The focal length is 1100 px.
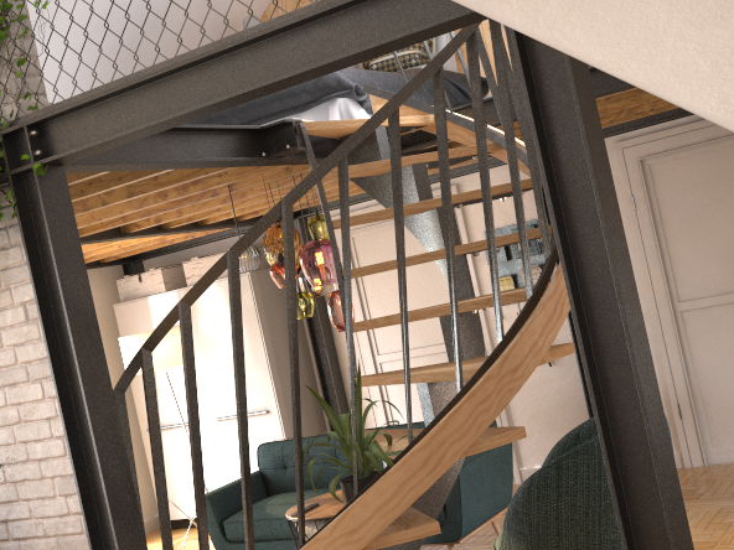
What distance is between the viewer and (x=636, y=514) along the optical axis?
2818mm

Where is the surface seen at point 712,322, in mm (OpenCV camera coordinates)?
(2328, 322, 7389)

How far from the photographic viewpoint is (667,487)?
274 centimetres

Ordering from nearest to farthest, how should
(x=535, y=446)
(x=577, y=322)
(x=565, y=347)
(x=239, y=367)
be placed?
(x=577, y=322) → (x=239, y=367) → (x=565, y=347) → (x=535, y=446)

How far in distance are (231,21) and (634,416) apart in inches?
260

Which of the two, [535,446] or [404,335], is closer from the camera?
[404,335]

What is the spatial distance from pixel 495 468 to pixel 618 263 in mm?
4040

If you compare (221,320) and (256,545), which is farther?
(221,320)

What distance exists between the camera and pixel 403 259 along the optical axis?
3.77 metres

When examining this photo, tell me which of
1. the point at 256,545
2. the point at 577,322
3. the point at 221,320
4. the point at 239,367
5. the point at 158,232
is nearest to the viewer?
the point at 577,322

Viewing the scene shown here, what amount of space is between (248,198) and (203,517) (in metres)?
3.13

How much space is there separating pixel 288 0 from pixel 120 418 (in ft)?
18.0

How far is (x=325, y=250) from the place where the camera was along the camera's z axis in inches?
232

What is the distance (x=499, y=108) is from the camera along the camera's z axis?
5.13 m

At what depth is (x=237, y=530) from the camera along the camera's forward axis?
7068mm

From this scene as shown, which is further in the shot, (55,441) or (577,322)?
(55,441)

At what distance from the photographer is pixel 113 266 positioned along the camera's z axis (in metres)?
9.83

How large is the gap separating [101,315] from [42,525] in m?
5.69

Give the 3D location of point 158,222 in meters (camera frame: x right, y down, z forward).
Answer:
(-1.34, -0.34, 7.08)

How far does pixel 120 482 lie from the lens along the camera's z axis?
3.78 metres

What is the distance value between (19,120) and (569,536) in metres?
2.66

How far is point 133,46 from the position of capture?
8044 millimetres

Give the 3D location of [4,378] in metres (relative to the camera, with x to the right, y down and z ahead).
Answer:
(-1.34, 0.38, 4.06)
